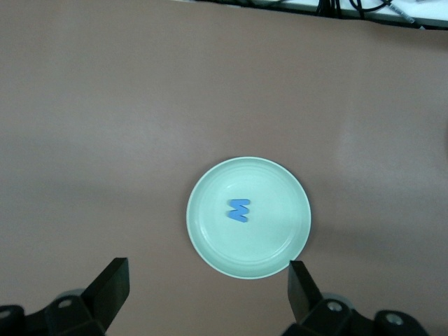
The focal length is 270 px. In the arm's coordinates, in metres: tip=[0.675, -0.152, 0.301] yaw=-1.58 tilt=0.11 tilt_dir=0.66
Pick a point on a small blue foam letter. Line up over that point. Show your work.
Small blue foam letter: at (236, 213)
Where the gripper would land: (232, 208)
Error right in the image ≈ 0.007 m
Error up in the image ≈ -0.010 m
Image right, in the arm's axes = (cos(yaw), sin(yaw)) = (cos(-1.58), sin(-1.58)) = (-0.009, -1.000)
Image up, in the arm's axes = (-sin(yaw), cos(yaw)) = (1.000, -0.009)
Move = error right × image right + error up × image up = 0.007 × (-0.009, -1.000) + (-0.010) × (1.000, -0.009) = (-0.010, -0.007) m
New position = tip + move = (0.675, -0.152) + (-0.010, -0.007) = (0.665, -0.159) m
Distance to move = √((-0.010)² + (-0.007)²) = 0.012 m
Lined up to begin with (within 0.02 m)? 0.012 < 0.02, so yes
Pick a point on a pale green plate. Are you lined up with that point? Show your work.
Pale green plate: at (246, 241)
Where the gripper would land: (232, 208)
Error right in the image ≈ 0.023 m
Error up in the image ≈ -0.057 m
Image right, in the arm's axes = (cos(yaw), sin(yaw)) = (cos(-1.58), sin(-1.58)) = (-0.009, -1.000)
Image up, in the arm's axes = (-sin(yaw), cos(yaw)) = (1.000, -0.009)
Move = error right × image right + error up × image up = 0.023 × (-0.009, -1.000) + (-0.057) × (1.000, -0.009) = (-0.057, -0.022) m
New position = tip + move = (0.675, -0.152) + (-0.057, -0.022) = (0.618, -0.174) m
Distance to move = √((-0.057)² + (-0.022)²) = 0.061 m
Lined up (within 0.02 m)? 0.061 ≥ 0.02, so no
